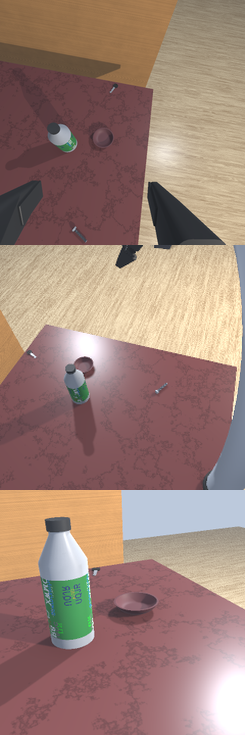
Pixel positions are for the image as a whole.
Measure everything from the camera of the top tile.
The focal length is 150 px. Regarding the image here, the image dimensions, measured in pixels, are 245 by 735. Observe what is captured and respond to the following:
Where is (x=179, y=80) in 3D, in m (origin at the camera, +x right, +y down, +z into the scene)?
(0.722, -0.530, 1.905)

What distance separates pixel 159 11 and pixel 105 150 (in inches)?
23.29

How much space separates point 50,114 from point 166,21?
2.015 ft

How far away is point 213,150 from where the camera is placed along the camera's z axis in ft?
5.195

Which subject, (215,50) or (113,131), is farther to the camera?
(215,50)

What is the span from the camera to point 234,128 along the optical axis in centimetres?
170.3

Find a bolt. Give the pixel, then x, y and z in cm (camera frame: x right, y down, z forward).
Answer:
[79,234], at (-12.7, 32.9, 44.7)

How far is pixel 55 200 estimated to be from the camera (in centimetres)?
48.2

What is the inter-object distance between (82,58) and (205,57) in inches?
74.39

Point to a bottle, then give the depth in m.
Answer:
(62, 137), 0.428 m

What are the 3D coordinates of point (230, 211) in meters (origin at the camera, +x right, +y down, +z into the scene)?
(0.974, 0.800, 1.372)

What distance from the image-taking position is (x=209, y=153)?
61.60 inches

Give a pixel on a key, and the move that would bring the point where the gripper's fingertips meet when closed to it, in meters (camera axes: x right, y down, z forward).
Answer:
(114,86), offset (-0.015, -0.201, 0.558)

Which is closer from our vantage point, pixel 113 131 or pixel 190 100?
pixel 113 131

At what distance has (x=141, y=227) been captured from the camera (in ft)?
4.161

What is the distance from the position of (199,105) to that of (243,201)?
103.7 centimetres

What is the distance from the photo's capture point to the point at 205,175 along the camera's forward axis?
1.477 meters

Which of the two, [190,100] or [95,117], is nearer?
[95,117]

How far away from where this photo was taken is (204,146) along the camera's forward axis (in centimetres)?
159.4

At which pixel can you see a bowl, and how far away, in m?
(103,137), 0.570 m

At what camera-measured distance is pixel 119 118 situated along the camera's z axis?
2.001 feet
